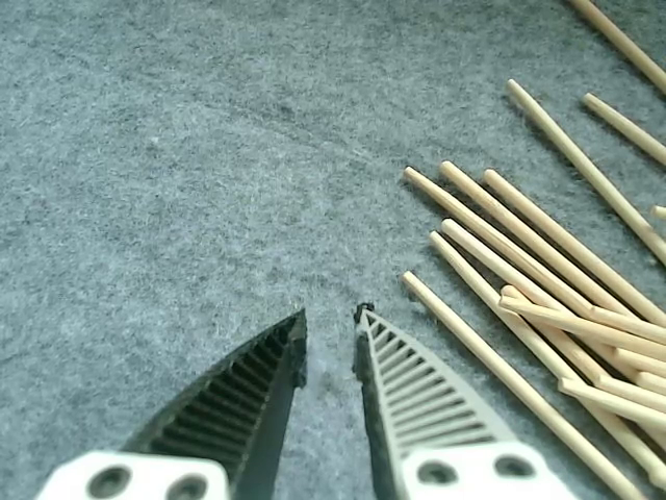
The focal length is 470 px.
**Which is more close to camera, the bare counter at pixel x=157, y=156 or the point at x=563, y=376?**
The point at x=563, y=376

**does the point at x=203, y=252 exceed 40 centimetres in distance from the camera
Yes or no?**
No

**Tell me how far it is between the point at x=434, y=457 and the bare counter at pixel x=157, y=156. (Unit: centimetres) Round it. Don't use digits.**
Seventeen centimetres

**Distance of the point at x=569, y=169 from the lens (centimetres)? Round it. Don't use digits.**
Nineteen centimetres

